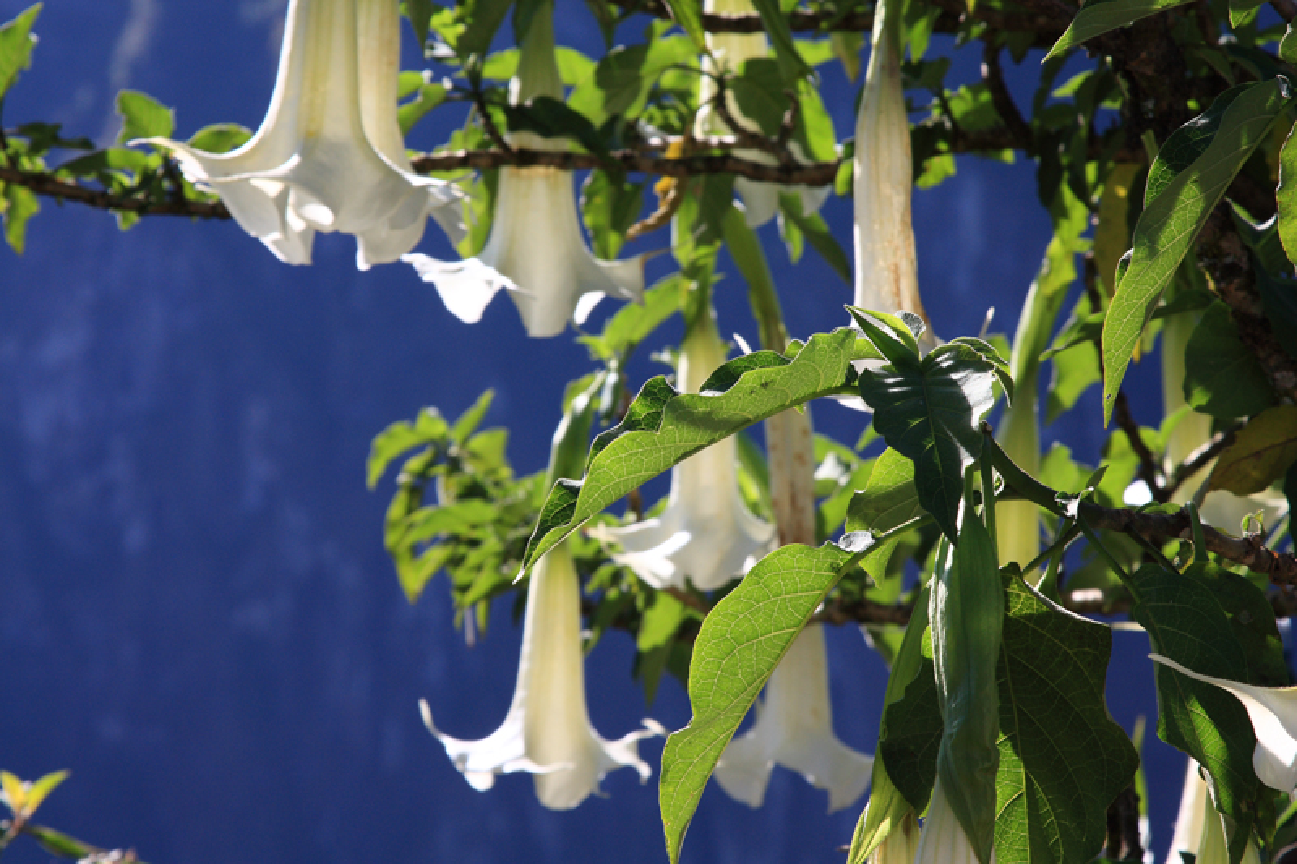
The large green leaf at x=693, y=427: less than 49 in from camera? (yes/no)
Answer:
yes
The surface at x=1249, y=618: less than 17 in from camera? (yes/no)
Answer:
no
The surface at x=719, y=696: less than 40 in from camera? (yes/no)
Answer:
yes
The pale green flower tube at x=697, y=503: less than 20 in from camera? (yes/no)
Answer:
no
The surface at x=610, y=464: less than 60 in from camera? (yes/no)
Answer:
yes
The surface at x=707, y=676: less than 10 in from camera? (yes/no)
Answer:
no
